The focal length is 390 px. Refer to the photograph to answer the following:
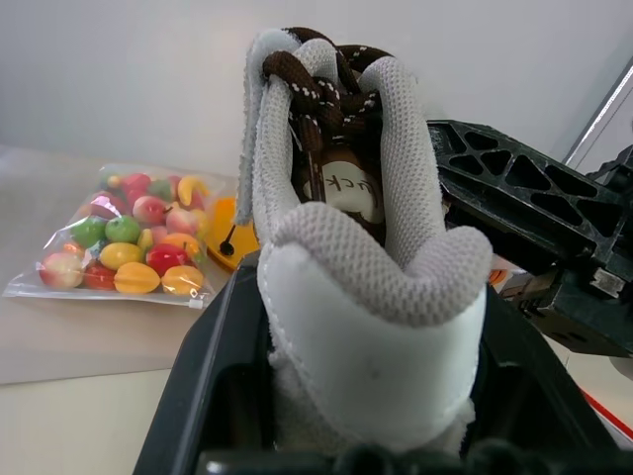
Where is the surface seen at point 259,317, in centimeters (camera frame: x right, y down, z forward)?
(-0.9, 1.3, 6.4)

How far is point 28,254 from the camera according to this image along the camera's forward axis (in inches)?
13.88

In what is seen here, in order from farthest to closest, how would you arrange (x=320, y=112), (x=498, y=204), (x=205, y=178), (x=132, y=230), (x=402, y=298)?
1. (x=205, y=178)
2. (x=132, y=230)
3. (x=498, y=204)
4. (x=320, y=112)
5. (x=402, y=298)

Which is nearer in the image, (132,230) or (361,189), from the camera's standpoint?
(361,189)

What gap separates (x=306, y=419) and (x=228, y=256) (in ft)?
1.269

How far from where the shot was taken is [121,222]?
36.5cm

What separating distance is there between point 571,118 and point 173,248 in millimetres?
790

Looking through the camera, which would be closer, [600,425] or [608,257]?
[600,425]

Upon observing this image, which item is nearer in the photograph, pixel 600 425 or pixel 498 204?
pixel 600 425

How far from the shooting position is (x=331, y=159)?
3.46 inches

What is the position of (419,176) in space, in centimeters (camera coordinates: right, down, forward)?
(2.0, -1.2, 7.7)

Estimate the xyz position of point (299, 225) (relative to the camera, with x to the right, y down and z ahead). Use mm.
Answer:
(-3, -2, 58)

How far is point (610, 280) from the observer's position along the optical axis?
10.3 cm

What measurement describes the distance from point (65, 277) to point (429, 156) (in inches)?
13.53

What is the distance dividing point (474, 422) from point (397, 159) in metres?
0.050

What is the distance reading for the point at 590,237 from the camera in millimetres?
104

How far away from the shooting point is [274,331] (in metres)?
0.062

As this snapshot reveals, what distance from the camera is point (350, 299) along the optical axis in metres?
0.055

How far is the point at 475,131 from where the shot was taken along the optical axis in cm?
11.7

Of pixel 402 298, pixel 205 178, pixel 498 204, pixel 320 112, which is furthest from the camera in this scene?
pixel 205 178

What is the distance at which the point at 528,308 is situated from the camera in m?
0.119

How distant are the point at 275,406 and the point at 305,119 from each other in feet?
0.182
